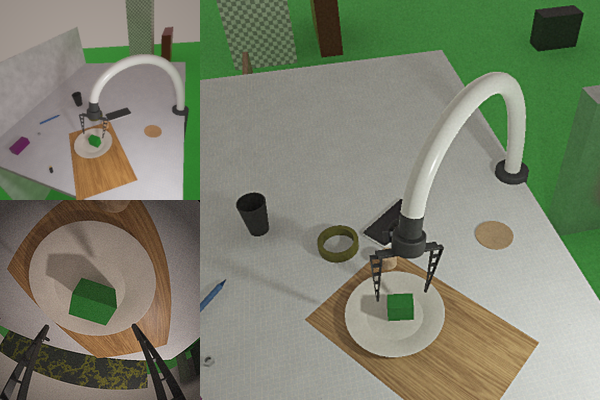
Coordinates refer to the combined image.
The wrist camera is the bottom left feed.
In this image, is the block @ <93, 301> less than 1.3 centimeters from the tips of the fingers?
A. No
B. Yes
A
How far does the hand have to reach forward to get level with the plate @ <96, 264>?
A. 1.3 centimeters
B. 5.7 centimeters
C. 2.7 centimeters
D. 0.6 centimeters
B
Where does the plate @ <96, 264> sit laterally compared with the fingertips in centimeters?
0.9 centimeters to the right
